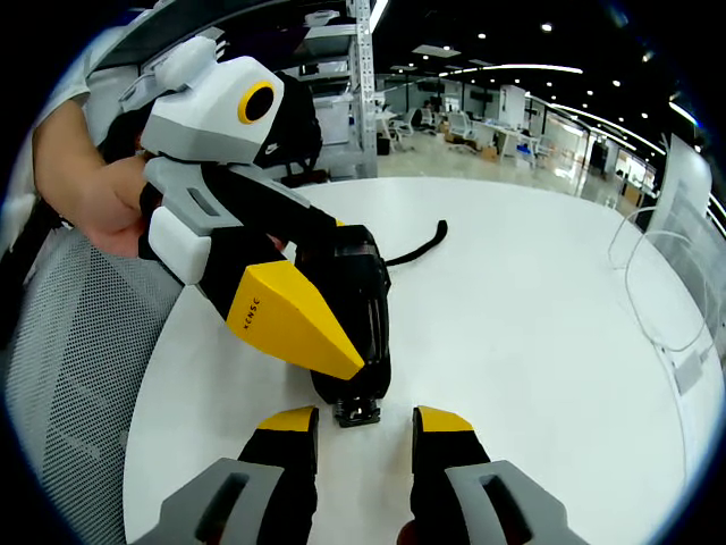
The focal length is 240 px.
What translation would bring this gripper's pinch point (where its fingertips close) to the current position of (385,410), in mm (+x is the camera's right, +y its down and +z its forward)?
(8, 15, 12)

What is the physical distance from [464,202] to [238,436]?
41.2 centimetres

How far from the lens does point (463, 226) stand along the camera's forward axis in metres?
0.293

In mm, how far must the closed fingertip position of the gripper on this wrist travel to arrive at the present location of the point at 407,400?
29

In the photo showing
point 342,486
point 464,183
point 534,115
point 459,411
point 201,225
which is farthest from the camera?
point 534,115

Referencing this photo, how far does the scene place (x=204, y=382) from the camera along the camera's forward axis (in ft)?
0.491

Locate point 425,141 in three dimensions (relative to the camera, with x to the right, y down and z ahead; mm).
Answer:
(1104, -2730, 3744)

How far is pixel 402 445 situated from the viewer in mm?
120

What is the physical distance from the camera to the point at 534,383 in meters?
0.137

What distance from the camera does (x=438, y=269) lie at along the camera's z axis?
9.11 inches

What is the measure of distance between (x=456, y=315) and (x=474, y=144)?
4.465 meters

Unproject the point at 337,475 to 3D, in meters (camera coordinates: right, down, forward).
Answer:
(-0.016, 0.107, 0.108)

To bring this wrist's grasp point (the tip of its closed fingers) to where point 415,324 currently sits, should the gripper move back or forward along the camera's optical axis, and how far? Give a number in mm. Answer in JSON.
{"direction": "forward", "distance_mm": 61}

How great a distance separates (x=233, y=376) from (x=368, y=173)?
0.874 metres

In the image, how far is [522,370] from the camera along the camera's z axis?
0.480 feet

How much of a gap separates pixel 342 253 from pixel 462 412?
4.82 inches

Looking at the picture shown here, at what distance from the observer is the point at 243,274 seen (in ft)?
0.218

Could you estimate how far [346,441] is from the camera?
0.124 metres

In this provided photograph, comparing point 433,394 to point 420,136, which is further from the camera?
point 420,136

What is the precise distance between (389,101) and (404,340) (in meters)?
5.582

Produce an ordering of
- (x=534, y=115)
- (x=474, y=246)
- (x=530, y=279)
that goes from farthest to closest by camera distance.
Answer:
1. (x=534, y=115)
2. (x=474, y=246)
3. (x=530, y=279)

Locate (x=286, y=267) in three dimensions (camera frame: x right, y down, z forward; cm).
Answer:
(-2.8, -0.8, 8.1)

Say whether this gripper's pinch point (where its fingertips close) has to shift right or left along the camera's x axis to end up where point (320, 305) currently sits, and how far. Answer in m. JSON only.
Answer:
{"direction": "left", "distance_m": 0.020}

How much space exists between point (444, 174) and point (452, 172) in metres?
0.185

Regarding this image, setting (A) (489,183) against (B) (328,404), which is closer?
(B) (328,404)

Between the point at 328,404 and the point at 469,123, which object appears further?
the point at 469,123

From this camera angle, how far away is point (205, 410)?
0.435ft
